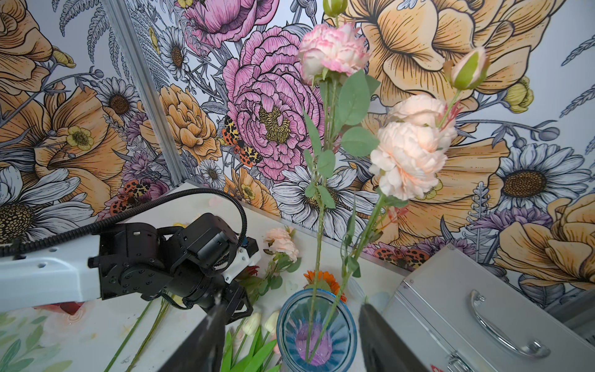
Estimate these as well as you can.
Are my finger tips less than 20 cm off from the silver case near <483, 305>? no
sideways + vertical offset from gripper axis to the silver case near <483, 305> 31.1 cm to the right / 21.5 cm down
